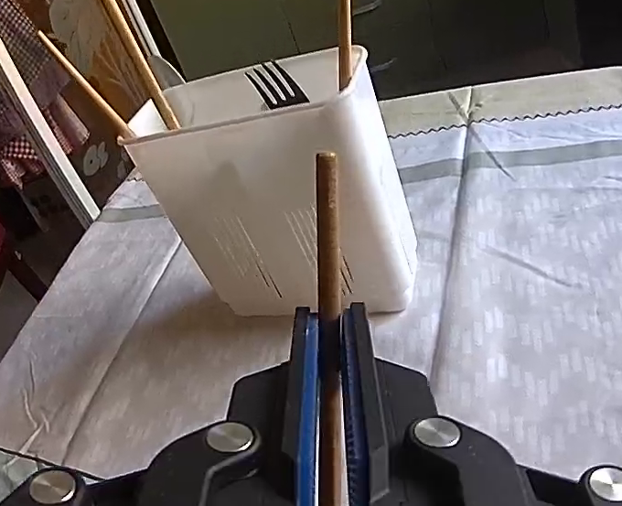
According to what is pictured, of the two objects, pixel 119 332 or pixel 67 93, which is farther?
pixel 67 93

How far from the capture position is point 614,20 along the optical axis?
1225 millimetres

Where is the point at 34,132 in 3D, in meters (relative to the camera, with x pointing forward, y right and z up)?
(0.968, -0.530, 0.219)

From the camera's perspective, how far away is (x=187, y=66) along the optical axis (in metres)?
1.829

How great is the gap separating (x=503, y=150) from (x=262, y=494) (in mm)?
412

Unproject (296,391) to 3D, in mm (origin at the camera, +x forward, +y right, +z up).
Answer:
(99, -3, -25)

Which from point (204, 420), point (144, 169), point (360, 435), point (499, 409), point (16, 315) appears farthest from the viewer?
point (16, 315)

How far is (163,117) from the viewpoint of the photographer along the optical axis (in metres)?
0.328

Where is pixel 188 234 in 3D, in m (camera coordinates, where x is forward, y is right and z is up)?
(0.351, -0.077, 0.011)

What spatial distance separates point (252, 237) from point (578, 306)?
20.0cm

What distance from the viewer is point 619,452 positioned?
23.7cm

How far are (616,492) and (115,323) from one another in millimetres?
433

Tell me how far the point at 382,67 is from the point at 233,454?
6.310 ft

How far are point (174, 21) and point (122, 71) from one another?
389 mm

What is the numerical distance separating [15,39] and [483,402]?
46.87 inches

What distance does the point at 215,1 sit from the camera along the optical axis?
5.512 ft

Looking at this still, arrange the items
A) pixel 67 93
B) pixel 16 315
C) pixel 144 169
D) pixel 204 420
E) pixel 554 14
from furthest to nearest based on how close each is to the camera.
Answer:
pixel 16 315 > pixel 554 14 > pixel 67 93 > pixel 204 420 > pixel 144 169

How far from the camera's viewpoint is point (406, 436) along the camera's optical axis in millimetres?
84

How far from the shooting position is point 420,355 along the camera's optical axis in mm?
329

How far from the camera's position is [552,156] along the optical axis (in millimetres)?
414

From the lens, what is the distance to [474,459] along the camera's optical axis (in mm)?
76

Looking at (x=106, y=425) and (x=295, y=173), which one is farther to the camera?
(x=106, y=425)
